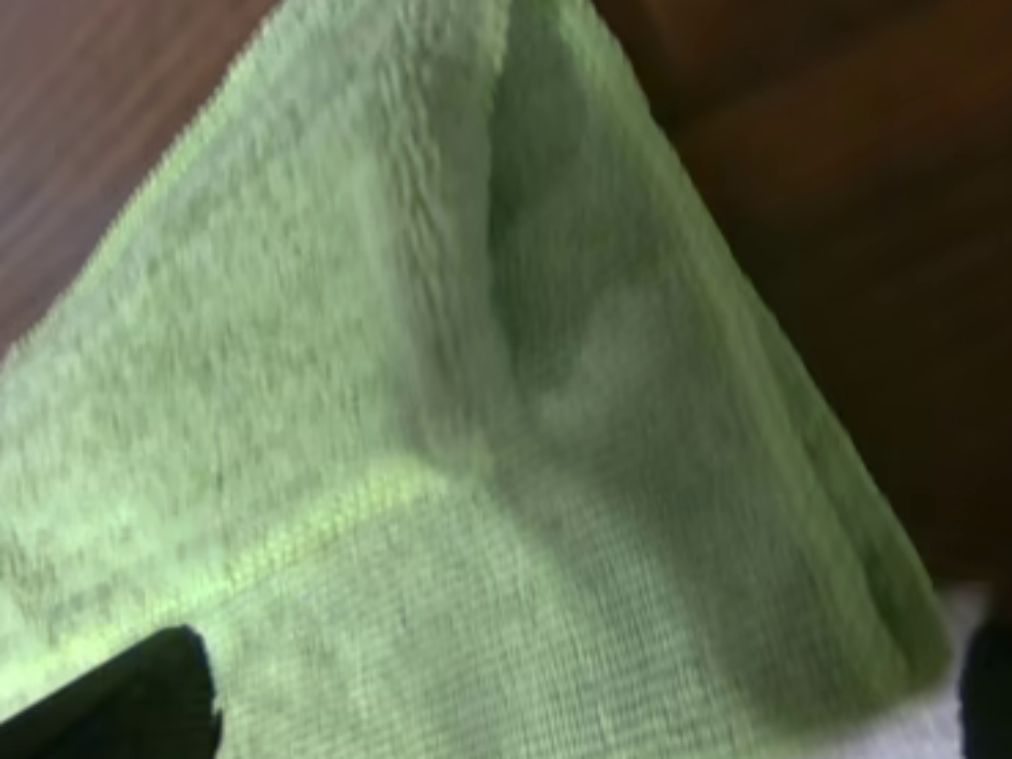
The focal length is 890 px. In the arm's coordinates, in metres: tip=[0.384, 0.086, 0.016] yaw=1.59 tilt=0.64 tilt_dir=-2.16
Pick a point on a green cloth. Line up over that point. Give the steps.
Green cloth: at (401, 428)
Going straight down, the gripper lands at: (668, 628)
Offset right in the picture ~ -0.041 m
Offset up in the picture ~ 0.023 m
Picture right, in the arm's axes = (cos(yaw), sin(yaw)) = (cos(1.59), sin(1.59)) = (-0.019, 1.000)
Picture up, in the arm's axes = (-sin(yaw), cos(yaw)) = (-1.000, -0.019)
Move = offset right * picture right + offset up * picture up = -0.041 * (-0.019, 1.000) + 0.023 * (-1.000, -0.019) = (-0.022, -0.041) m
New position = tip + move = (0.384, 0.086) + (-0.022, -0.041) = (0.362, 0.045) m
Length of the move = sqrt((-0.022)**2 + (-0.041)**2) = 0.047 m
Lined up already (within 0.02 m)? 0.047 >= 0.02, so no
